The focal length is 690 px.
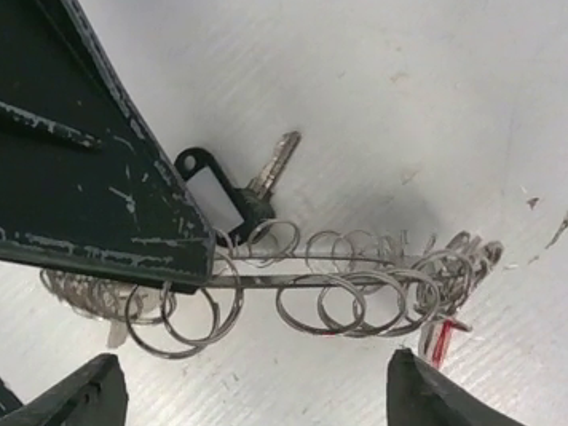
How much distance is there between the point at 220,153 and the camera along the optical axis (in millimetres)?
312

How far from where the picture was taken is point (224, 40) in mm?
315

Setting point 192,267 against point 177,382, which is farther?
point 177,382

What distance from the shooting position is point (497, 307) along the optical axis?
29.8cm

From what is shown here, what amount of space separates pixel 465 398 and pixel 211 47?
0.774ft

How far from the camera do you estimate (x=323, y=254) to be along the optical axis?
1.002ft

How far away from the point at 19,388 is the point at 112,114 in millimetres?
218

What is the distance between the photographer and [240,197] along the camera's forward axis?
30.9 centimetres

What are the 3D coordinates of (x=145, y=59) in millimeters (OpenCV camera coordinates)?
(-63, -68, 318)

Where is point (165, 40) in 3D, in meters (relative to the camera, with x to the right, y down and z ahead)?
(-0.054, -0.077, 0.317)

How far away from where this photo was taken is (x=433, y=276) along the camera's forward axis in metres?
0.295

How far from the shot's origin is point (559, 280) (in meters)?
0.296

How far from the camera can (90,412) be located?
0.370ft

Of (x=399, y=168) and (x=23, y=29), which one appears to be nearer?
(x=23, y=29)

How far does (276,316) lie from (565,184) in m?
0.136

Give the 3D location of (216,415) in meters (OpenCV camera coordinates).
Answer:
(-0.031, 0.093, 0.307)

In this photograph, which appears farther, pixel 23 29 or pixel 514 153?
pixel 514 153

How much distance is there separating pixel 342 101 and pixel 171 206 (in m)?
0.169

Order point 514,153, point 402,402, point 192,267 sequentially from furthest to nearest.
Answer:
1. point 514,153
2. point 192,267
3. point 402,402

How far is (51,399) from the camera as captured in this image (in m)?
0.107

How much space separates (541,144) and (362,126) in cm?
7.6

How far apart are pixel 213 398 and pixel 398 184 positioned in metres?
0.126

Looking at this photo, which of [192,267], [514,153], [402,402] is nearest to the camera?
[402,402]
